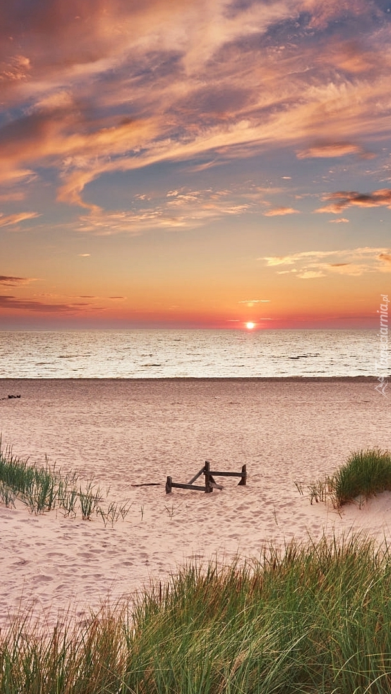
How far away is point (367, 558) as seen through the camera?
4.84 m

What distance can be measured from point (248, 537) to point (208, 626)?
5.34 metres

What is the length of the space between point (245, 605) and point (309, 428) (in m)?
16.4

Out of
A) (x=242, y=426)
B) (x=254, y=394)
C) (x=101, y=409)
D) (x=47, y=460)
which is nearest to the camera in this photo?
(x=47, y=460)

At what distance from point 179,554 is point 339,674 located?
5148 millimetres

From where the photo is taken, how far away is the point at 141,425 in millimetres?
20781

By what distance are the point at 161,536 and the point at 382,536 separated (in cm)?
368

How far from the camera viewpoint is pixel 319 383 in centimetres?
3781

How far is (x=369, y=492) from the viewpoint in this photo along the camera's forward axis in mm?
9906

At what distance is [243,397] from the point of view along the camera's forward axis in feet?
97.3

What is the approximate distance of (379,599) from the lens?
12.1ft

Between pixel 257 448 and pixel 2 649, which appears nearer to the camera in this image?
pixel 2 649

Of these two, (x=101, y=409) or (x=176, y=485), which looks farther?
(x=101, y=409)

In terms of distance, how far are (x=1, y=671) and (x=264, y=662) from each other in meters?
1.52

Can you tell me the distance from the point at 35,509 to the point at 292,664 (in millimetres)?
7188

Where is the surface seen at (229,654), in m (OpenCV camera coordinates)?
(0.21, 1.87, 3.11)

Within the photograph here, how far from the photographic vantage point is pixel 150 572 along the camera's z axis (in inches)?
275

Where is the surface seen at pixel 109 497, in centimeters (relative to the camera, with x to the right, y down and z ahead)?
(-189, 331, 1128)

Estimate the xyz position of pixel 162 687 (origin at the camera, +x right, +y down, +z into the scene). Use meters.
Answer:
(-0.19, 1.93, 2.89)

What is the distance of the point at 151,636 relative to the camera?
10.9 ft

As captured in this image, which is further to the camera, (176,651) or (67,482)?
(67,482)

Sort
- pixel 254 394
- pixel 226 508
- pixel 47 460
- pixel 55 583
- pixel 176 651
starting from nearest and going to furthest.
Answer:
pixel 176 651 < pixel 55 583 < pixel 226 508 < pixel 47 460 < pixel 254 394

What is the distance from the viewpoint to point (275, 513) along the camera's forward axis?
1016cm
